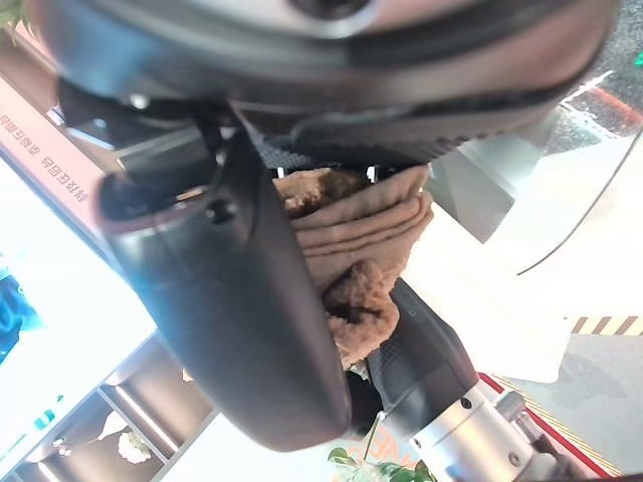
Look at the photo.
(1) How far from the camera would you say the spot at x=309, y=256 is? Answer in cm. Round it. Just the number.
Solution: 12
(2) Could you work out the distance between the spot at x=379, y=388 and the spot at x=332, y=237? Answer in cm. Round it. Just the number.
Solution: 13
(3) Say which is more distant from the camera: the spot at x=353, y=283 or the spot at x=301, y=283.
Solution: spot at x=353, y=283
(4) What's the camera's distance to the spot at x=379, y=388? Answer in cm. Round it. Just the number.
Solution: 20
